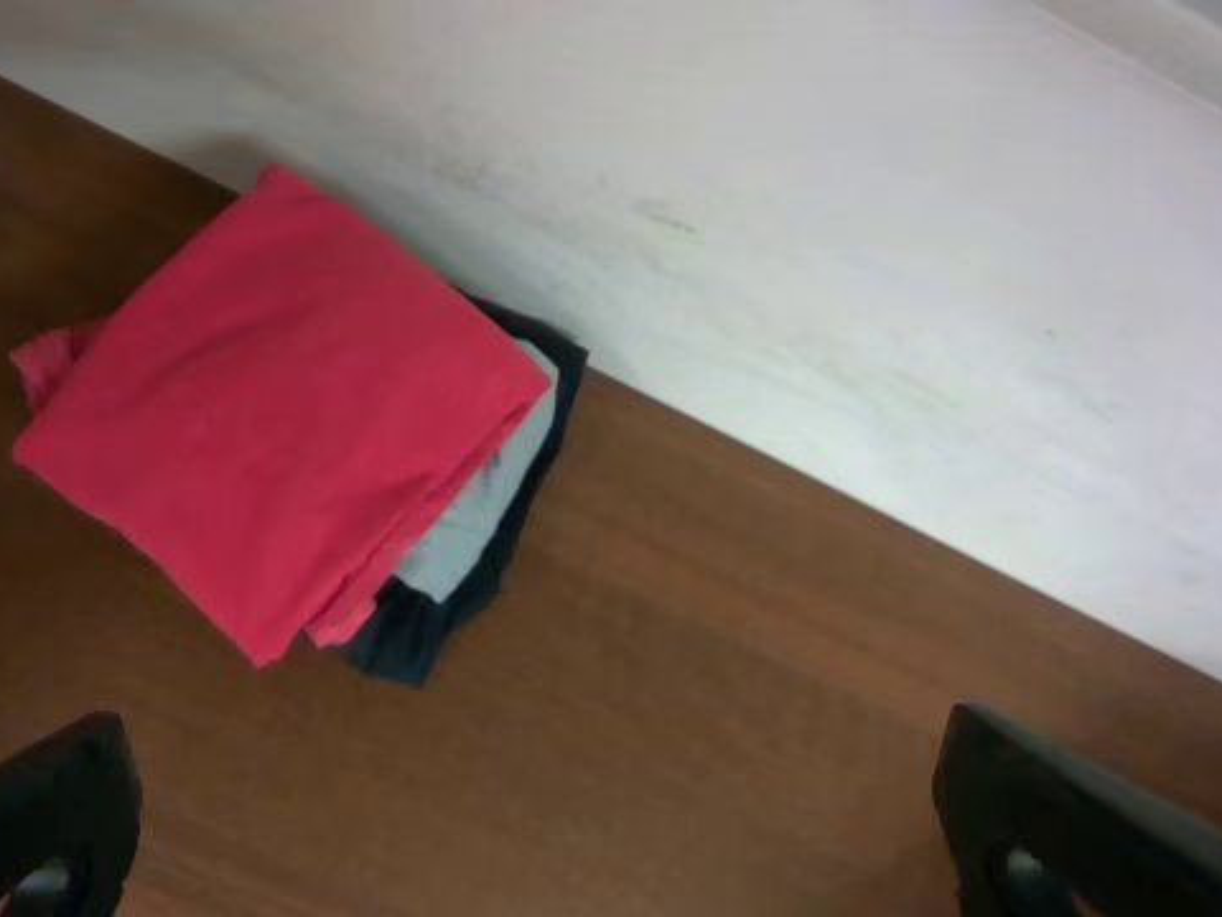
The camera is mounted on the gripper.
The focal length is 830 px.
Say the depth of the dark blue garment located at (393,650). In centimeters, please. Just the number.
49
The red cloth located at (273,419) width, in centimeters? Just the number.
20
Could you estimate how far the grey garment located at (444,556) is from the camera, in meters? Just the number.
0.47
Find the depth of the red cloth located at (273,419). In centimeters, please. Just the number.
44
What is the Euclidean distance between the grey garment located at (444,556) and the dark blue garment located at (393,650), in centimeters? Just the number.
7
